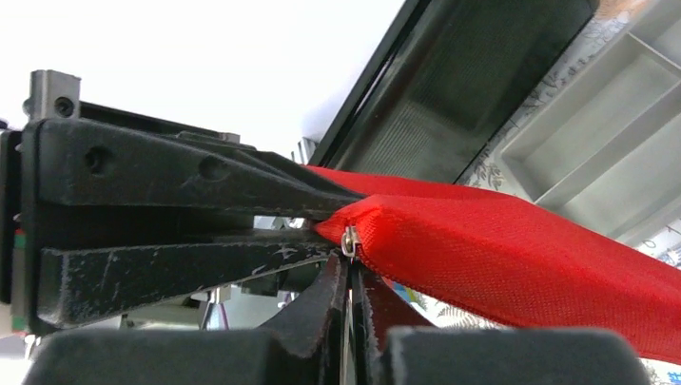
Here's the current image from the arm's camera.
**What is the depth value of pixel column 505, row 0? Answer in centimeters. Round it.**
Approx. 26 centimeters

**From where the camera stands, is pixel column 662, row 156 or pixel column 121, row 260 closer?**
Pixel column 121, row 260

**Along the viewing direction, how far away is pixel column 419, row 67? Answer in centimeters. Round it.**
Approx. 25 centimeters

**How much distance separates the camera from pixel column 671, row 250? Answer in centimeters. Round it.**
Approx. 28 centimeters

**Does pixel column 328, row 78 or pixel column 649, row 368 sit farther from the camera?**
Pixel column 328, row 78

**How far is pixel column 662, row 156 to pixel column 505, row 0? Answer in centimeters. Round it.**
Approx. 18 centimeters

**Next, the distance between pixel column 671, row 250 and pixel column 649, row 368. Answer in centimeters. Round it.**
Approx. 9 centimeters

